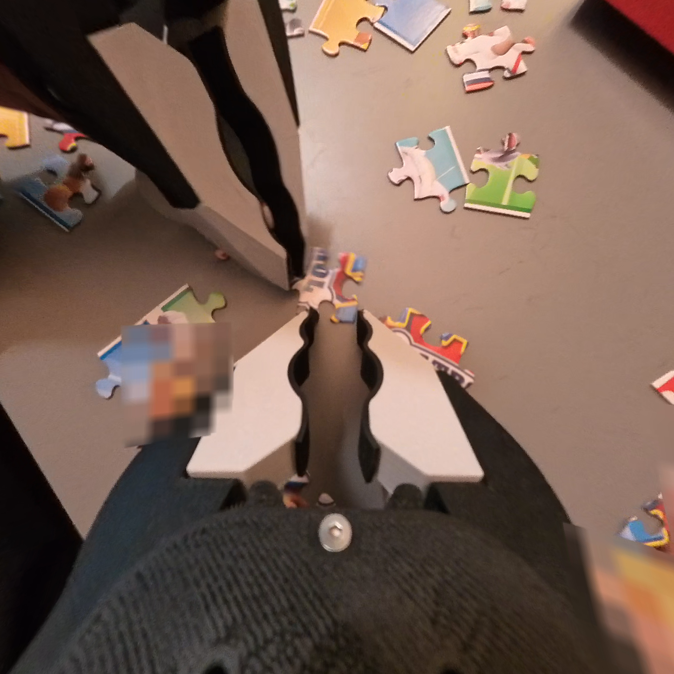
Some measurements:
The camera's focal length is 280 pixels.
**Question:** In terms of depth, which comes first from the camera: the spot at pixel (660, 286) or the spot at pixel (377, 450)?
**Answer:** The nearer one is the spot at pixel (377, 450).

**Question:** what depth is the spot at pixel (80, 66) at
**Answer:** The depth is 6.5 centimeters.

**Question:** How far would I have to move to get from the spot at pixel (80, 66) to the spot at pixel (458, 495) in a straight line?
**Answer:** Somewhere around 12.8 centimeters.

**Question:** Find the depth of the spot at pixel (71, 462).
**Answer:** Around 15.4 centimeters.

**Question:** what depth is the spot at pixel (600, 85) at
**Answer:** 16.6 centimeters, roughly.

